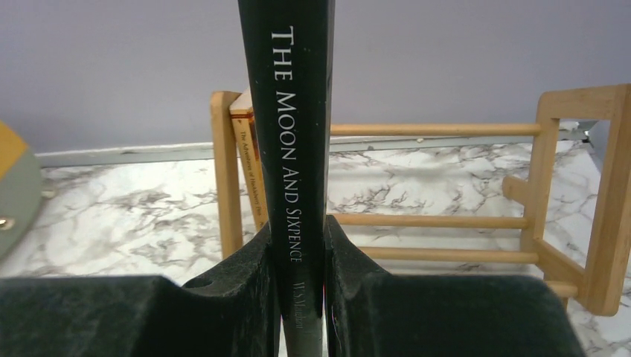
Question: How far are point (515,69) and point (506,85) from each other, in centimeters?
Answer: 3 centimeters.

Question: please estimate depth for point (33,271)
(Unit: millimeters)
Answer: 474 millimeters.

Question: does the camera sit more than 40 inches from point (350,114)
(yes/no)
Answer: No.

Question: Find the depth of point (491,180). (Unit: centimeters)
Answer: 49 centimeters.

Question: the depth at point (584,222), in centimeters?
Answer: 44 centimeters.

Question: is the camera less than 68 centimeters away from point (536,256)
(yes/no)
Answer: Yes.

